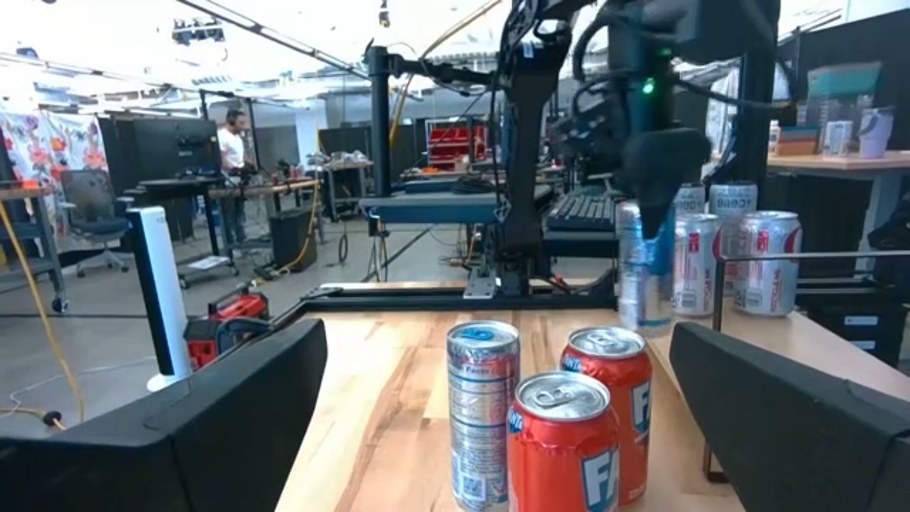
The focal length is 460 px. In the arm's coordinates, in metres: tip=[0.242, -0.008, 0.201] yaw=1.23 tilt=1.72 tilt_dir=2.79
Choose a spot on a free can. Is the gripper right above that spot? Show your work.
Free can: pixel (646, 255)
Spot straight below the gripper: below the picture
Gap right in the picture ~ 0.171 m
Gap up in the picture ~ 0.340 m
Picture right, in the arm's axes = (cos(yaw), sin(yaw)) = (cos(1.23), sin(1.23)) = (0.334, 0.942)
Picture up, in the arm's axes = (-sin(yaw), cos(yaw)) = (-0.942, 0.334)
Move = gap right * picture right + gap up * picture up = 0.171 * (0.334, 0.942) + 0.340 * (-0.942, 0.334) = (-0.263, 0.275) m
Target = tip + move = (0.242, -0.008) + (-0.263, 0.275) = (-0.021, 0.267) m
Length of the move = sqrt((-0.263)**2 + 0.275**2) = 0.381 m
Lined up (within 0.02 m)? 0.381 >= 0.02, so no
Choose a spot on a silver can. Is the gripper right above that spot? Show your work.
Silver can: pixel (481, 342)
Spot straight below the gripper: below the picture
Gap right in the picture ~ 0.002 m
Gap up in the picture ~ 0.197 m
Picture right, in the arm's axes = (cos(yaw), sin(yaw)) = (cos(1.23), sin(1.23)) = (0.334, 0.942)
Picture up, in the arm's axes = (-sin(yaw), cos(yaw)) = (-0.942, 0.334)
Move = gap right * picture right + gap up * picture up = 0.002 * (0.334, 0.942) + 0.197 * (-0.942, 0.334) = (-0.185, 0.068) m
Target = tip + move = (0.242, -0.008) + (-0.185, 0.068) = (0.057, 0.060) m
Length of the move = sqrt((-0.185)**2 + 0.068**2) = 0.197 m
Lined up (within 0.02 m)? 0.197 >= 0.02, so no
